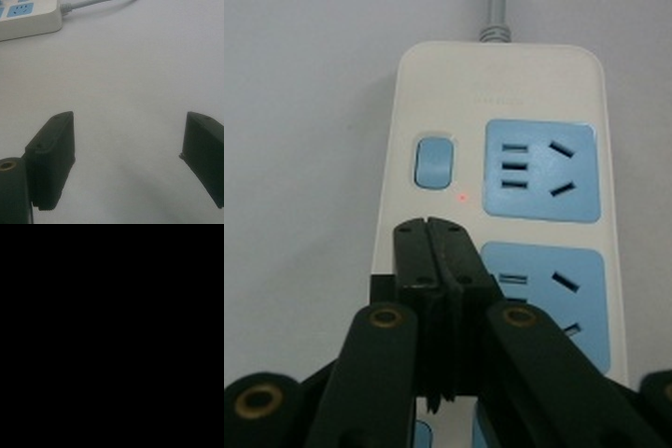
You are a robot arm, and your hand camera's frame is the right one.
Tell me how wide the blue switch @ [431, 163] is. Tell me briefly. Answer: Just about 0.4 in.
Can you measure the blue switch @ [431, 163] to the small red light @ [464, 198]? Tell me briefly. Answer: I'd say 0.6 in.
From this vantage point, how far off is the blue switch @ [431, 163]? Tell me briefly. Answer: It's about 5.1 in away.
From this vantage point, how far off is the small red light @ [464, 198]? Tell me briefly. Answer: It's about 4.9 in away.
